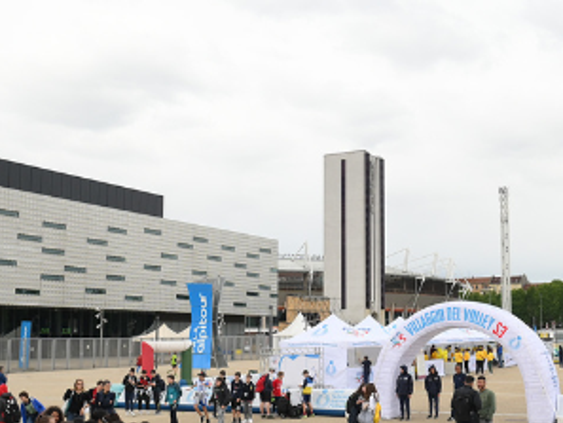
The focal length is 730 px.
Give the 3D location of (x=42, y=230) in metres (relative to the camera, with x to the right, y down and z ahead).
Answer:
(-22.51, 2.06, 73.59)

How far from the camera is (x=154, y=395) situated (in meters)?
26.5

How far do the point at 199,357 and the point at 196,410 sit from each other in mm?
4933

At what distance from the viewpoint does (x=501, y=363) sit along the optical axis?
151ft

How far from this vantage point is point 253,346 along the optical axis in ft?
206

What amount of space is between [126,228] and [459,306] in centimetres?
6470

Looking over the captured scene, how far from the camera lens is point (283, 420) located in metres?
23.6

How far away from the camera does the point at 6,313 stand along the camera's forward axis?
71.4 metres

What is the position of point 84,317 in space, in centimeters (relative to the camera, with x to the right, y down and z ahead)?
(-2032, 1139, 7943)

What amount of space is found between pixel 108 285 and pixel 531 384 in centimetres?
6431

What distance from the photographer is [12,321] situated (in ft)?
237

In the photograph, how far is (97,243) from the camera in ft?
259

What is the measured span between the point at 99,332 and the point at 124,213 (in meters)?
13.0

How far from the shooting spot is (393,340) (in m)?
22.2

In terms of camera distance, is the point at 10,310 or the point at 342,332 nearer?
the point at 342,332

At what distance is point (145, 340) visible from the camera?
40.5 m

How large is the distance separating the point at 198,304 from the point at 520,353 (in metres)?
15.2

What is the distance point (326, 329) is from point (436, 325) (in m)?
7.57

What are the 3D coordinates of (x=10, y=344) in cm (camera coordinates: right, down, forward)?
(-1569, 794, 4490)
